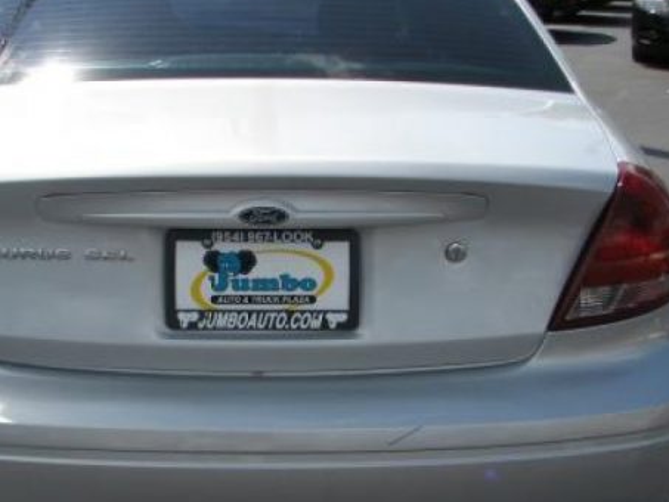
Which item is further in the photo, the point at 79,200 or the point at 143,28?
the point at 143,28

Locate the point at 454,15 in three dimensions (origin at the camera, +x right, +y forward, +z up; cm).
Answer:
(32, 367, 63)

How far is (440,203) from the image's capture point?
2724 mm

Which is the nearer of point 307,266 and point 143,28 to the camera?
point 307,266

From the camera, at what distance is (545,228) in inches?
110

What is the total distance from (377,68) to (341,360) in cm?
90

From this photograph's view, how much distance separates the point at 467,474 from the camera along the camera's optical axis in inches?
106

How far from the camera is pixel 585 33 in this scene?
58.3 feet

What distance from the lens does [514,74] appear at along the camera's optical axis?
3.44 meters

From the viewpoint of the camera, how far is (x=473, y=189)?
8.94 ft

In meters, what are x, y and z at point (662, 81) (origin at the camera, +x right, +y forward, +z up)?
(3.23, 13.57, 1.67)

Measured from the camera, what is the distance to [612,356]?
113 inches

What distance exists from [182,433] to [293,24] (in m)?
1.30

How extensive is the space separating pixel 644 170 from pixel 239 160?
917 millimetres

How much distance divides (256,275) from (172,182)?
260mm

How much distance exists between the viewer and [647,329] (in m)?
2.93

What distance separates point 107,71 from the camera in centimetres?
325

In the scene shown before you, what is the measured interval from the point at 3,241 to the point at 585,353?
1.22m

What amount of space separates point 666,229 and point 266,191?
2.94ft

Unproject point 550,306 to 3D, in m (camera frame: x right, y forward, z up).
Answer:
(0.44, 2.81, -0.11)
